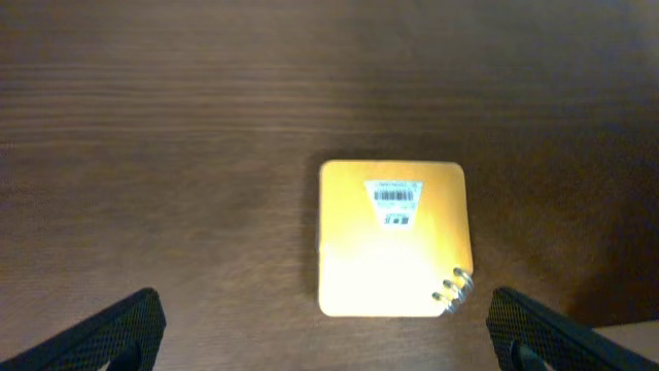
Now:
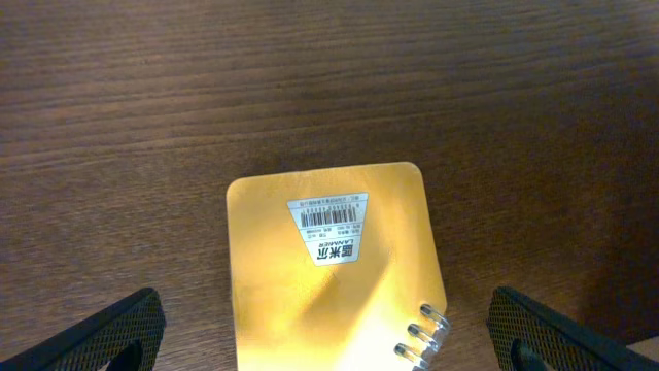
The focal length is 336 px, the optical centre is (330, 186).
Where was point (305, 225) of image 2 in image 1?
[376, 199]
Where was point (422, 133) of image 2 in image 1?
[467, 144]
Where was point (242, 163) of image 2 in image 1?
[330, 149]
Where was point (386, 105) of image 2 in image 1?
[441, 120]
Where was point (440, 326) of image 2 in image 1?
[466, 283]
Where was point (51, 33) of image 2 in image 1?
[203, 42]
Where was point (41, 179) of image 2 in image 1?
[189, 145]
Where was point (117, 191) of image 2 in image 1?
[241, 159]
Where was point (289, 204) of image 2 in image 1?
[366, 183]
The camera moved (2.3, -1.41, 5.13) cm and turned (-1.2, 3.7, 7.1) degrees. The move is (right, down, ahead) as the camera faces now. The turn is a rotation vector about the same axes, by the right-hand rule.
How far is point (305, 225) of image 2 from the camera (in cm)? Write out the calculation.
In image 1: (376, 199)
Lens distortion: small
With the camera's turn undone = (376, 199) rotated by (1.2, -3.7, -7.1) degrees = (355, 188)
Disparity in x = 355 − 305 = 50 px
Pixels from centre = 355 − 330 = 25 px
Depth = (focal length × move right − pixels from centre × move ahead) ÷ disparity = (336 × 2.3 − 25 × 5.13) ÷ 50 = (772.8 − 128.25) ÷ 50 = 644.55 ÷ 50 = 12.9 cm
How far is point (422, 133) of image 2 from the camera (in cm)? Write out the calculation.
In image 1: (467, 144)
Lens distortion: small
With the camera's turn undone = (467, 144) rotated by (1.2, -3.7, -7.1) degrees = (436, 123)
Disparity in x = 436 − 422 = 14 px
Pixels from centre = 436 − 330 = 106 px
Depth = (focal length × move right − pixels from centre × move ahead) ÷ disparity = (336 × 2.3 − 106 × 5.13) ÷ 14 = (772.8 − 543.78) ÷ 14 = 229.02 ÷ 14 = 16.4 cm
